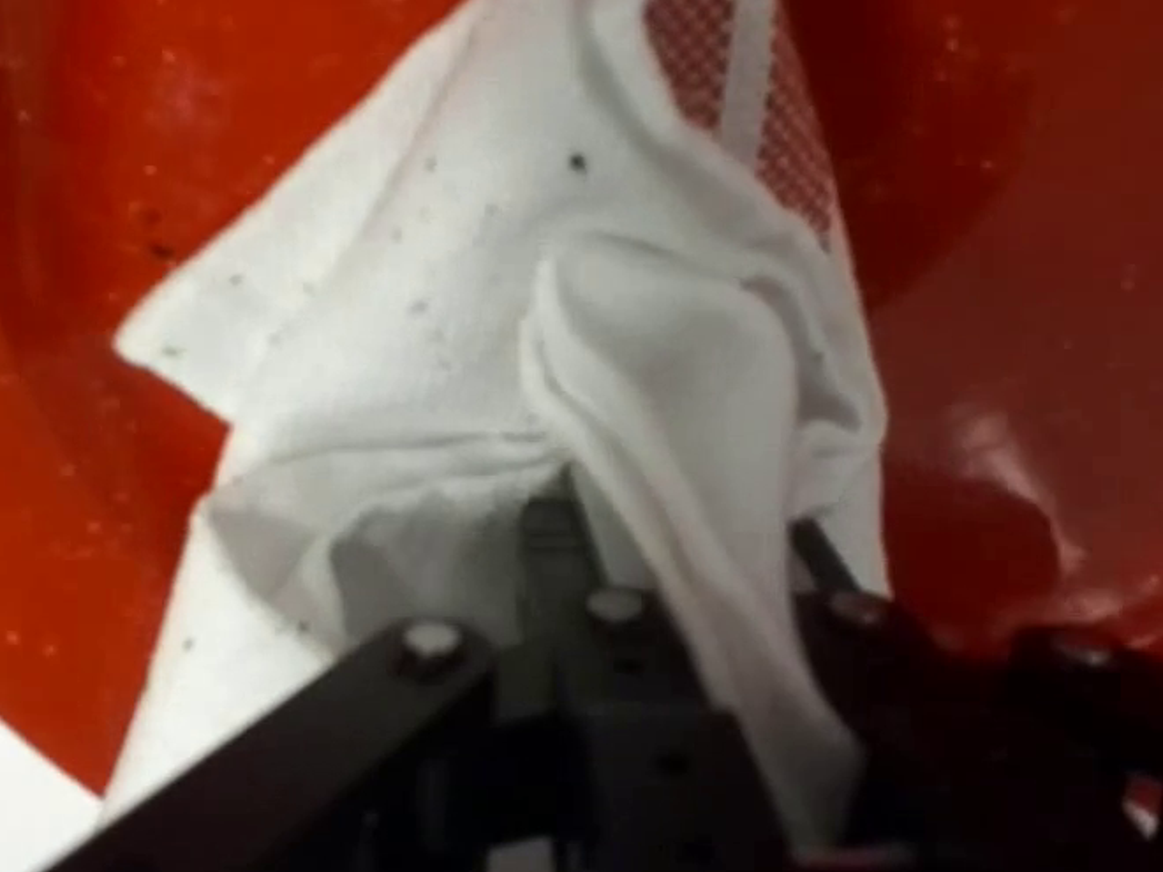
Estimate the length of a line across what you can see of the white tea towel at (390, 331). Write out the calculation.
Physical size ≈ 9.1 cm
Endpoints: (124, 326), (866, 340)
Size in pixels = √((866 - 124)² + (340 - 326)²) = 742 px
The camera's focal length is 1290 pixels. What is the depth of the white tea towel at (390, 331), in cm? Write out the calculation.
Distance = focal length × physical size / size in pixels = 1290 × 9.1 / 742 = 15.8 cm
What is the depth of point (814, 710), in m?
0.115
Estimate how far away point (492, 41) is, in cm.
14.3
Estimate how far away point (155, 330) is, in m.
0.164
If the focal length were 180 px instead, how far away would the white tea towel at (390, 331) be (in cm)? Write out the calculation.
Distance = focal length × physical size / size in pixels = 180 × 9.1 / 742 = 2.2 cm
